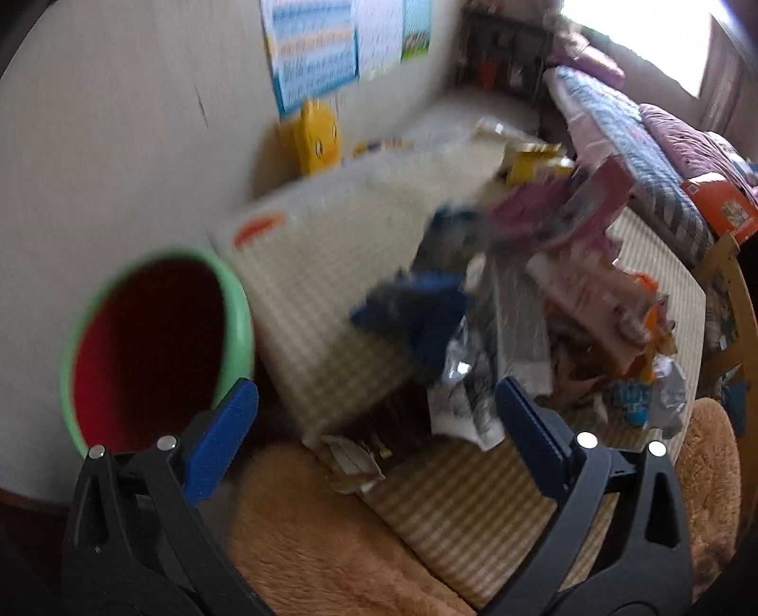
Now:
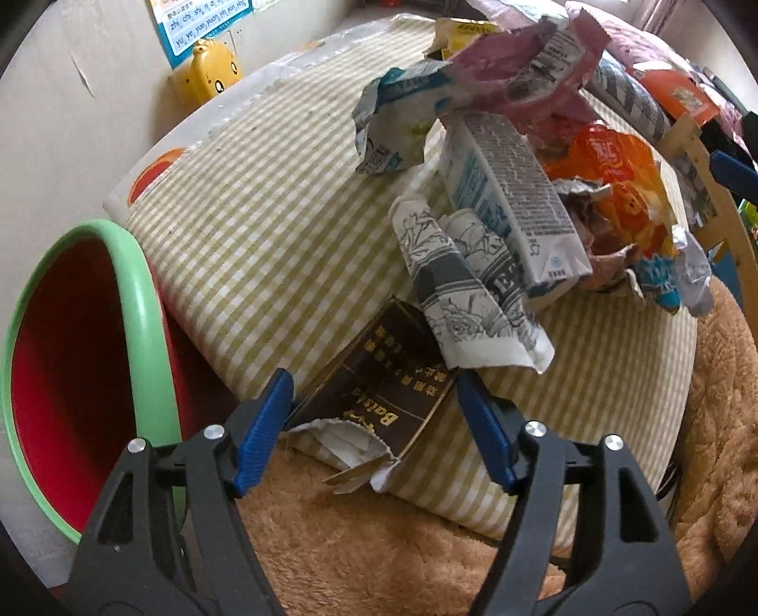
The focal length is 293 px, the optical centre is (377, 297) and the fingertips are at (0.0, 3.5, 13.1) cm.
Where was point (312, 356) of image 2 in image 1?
[347, 403]
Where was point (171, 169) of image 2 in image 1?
[274, 233]
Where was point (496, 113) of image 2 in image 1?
[524, 253]
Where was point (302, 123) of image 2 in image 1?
[381, 223]
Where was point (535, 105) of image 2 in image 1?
[554, 247]
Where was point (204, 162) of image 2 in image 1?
[299, 235]
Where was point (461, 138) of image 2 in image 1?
[491, 273]
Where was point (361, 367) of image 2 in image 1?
[377, 419]
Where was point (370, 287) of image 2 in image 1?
[399, 368]
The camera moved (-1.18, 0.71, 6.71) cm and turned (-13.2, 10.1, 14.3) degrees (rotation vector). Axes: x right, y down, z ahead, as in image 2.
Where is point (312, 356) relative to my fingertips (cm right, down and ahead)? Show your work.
Same point in image 1: (347, 403)
Lens distortion: too large to triangulate
Estimated depth ≈ 13.7 cm
Right of the camera = (x - centre x) * depth / focal length = (312 - 377) * 13.7 / 293 = -3.0 cm
Down from the camera = (y - centre y) * depth / focal length = (356 - 297) * 13.7 / 293 = 2.8 cm
From the fingertips = (right, down, depth) - fingertips = (-3.0, 2.8, 13.7) - (0.0, 3.5, 13.1) = (-3.0, -0.7, 0.6) cm
Between the fingers? maybe
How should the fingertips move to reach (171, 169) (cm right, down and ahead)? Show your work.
Same point in image 1: (274, 233)
Lens distortion: too large to triangulate
Estimated depth ≈ 17.5 cm
Right of the camera ≈ -16.5 cm
Down from the camera ≈ -10.3 cm
From the fingertips = (right, down, depth) - fingertips = (-16.5, -10.3, 17.5) - (0.0, 3.5, 13.1) = (-16.5, -13.8, 4.4) cm
Between the fingers? no
